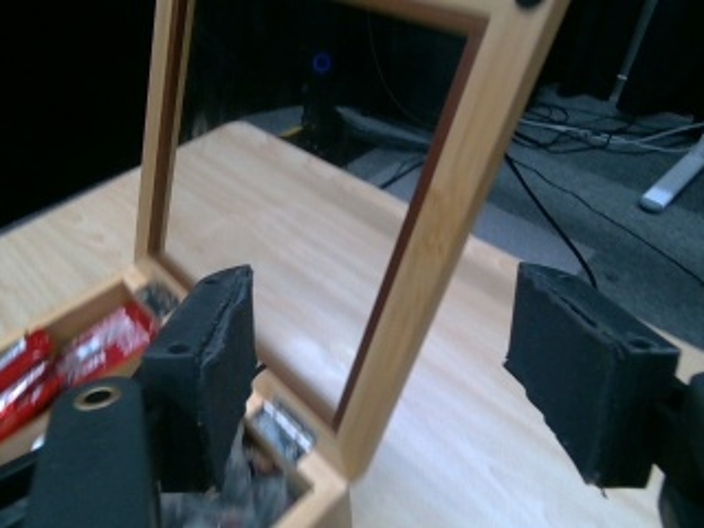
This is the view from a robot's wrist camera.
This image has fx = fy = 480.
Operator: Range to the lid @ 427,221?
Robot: approx. 7.2 inches
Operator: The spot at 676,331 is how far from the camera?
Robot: approx. 45.6 inches
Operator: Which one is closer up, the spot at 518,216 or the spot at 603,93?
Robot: the spot at 518,216
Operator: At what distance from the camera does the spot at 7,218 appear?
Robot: approx. 50.6 inches
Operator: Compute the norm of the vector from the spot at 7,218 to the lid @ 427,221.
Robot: approx. 58.0 inches
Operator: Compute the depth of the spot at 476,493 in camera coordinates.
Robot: approx. 11.8 inches
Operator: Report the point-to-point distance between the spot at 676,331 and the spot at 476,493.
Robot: approx. 43.6 inches
